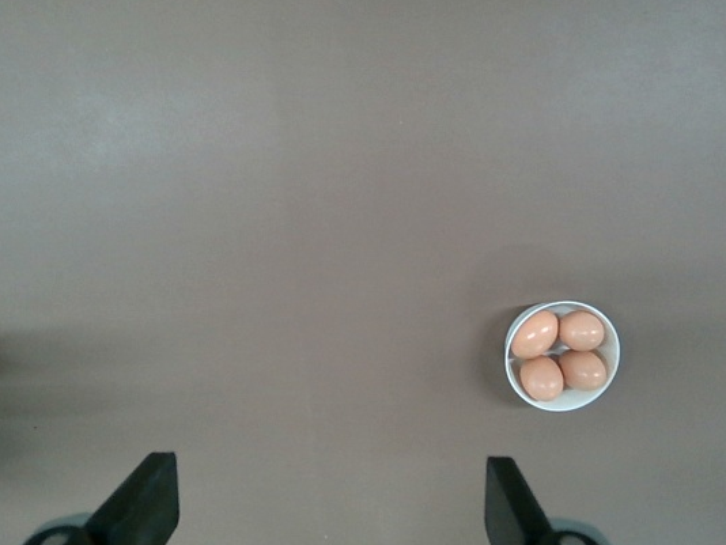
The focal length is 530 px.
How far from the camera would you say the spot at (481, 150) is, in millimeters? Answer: About 545 mm.
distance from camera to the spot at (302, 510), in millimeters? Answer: About 616 mm.
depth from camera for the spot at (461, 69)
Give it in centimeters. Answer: About 53.2 cm.
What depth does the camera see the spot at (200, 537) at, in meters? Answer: About 0.623 m.
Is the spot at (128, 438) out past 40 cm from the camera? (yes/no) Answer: Yes.
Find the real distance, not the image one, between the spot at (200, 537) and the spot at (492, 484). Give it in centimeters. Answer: About 59.5 cm.
